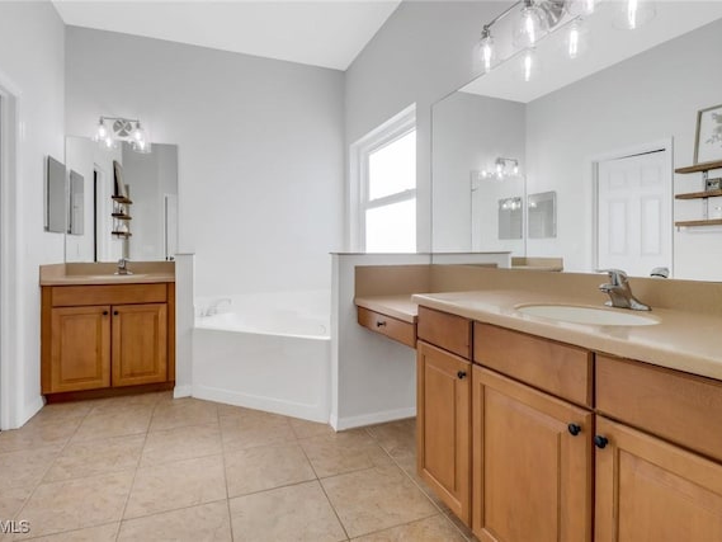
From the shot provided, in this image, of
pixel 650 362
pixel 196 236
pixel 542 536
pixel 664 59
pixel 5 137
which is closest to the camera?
pixel 650 362

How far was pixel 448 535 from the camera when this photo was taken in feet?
4.89

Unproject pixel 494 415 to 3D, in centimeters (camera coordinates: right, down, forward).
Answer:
(40, 44, 124)

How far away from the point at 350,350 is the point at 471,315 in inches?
47.0

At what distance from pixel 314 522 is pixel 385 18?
329cm

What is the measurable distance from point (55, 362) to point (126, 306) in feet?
1.83

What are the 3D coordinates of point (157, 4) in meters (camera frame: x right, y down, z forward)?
(-1.48, -1.94, 2.88)

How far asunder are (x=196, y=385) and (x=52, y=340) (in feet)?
3.23

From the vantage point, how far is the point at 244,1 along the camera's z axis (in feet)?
9.38

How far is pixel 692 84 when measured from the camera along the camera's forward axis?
1.21 m

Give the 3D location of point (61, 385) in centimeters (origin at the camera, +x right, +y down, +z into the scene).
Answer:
(-203, 77, 266)

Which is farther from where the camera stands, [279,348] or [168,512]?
[279,348]

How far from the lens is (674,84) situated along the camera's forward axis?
1.24 m

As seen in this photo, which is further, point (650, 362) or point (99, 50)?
point (99, 50)

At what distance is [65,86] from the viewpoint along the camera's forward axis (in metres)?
3.09

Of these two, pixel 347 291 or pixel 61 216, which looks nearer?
pixel 347 291

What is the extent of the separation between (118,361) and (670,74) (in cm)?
332

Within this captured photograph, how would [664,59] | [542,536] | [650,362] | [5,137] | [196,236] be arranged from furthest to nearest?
[196,236] → [5,137] → [664,59] → [542,536] → [650,362]

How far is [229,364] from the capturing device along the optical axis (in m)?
2.70

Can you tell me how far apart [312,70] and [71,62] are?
1.97m

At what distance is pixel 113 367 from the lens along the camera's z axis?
9.16 ft

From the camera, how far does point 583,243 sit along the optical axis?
1.57 metres

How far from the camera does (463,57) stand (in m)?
2.28
